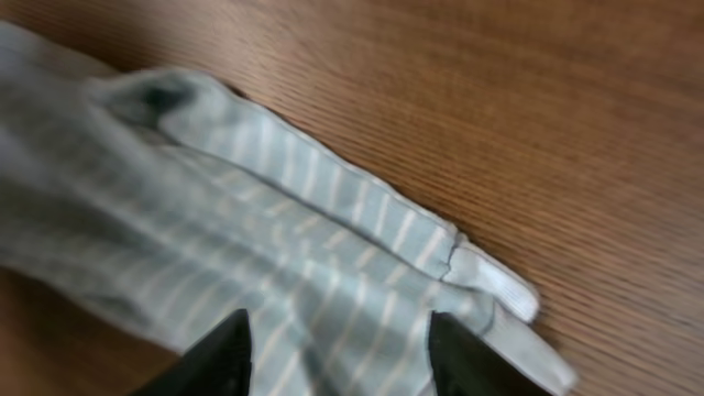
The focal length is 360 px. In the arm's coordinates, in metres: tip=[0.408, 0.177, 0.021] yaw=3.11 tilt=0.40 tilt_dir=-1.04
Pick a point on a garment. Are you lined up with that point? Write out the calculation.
Garment: at (187, 215)
Spot straight below the gripper: (356, 310)
Gap right in the image ≈ -0.058 m
Gap up in the image ≈ 0.026 m
Image right, in the arm's axes = (cos(yaw), sin(yaw)) = (cos(3.11), sin(3.11)) = (-1.000, 0.032)
Image up, in the arm's axes = (-sin(yaw), cos(yaw)) = (-0.032, -1.000)
Move = gap right · image right + gap up · image up = -0.058 · (-1.000, 0.032) + 0.026 · (-0.032, -1.000) = (0.057, -0.028) m
Goal = tip + move = (0.408, 0.177) + (0.057, -0.028) = (0.465, 0.149) m
Distance to move = √(0.057² + (-0.028)²) = 0.064 m
Lined up (within 0.02 m)? 0.064 ≥ 0.02, so no
